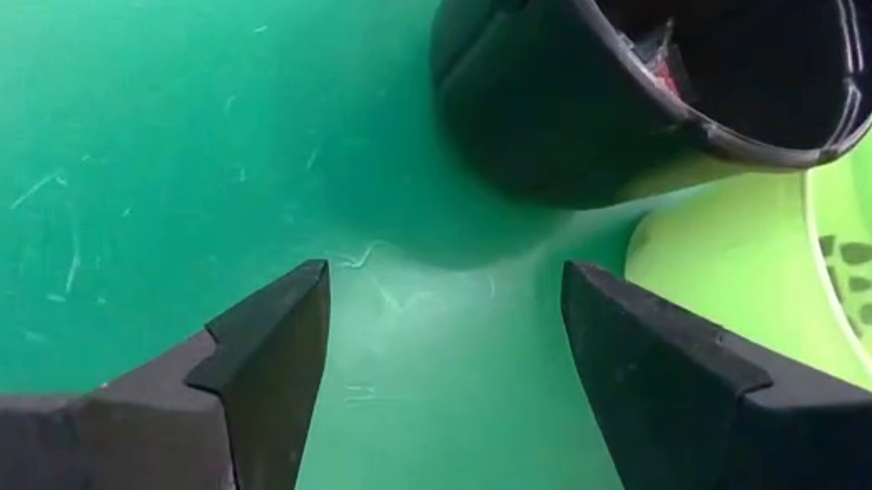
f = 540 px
[INFO] EE-frame delta to the black bucket @ (659, 40): 127 mm to the right, 34 mm up, 207 mm forward
[INFO] the green bucket @ (785, 255) axial distance ahead of gripper: 96 mm
[INFO] sideways move to the green bucket @ (785, 255): 141 mm to the right
